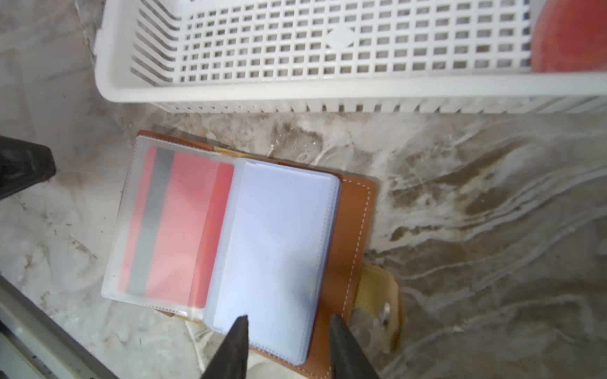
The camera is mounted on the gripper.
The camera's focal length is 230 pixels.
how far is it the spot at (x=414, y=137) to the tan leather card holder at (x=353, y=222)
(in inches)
2.1 inches
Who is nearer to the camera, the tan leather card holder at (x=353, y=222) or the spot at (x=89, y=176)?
the tan leather card holder at (x=353, y=222)
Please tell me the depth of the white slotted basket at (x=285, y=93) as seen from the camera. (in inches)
4.1 inches
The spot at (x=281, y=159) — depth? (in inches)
5.7 inches
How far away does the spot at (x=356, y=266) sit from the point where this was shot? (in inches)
4.8 inches
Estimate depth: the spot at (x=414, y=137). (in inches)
5.2 inches
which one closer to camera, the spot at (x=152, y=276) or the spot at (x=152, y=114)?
the spot at (x=152, y=276)
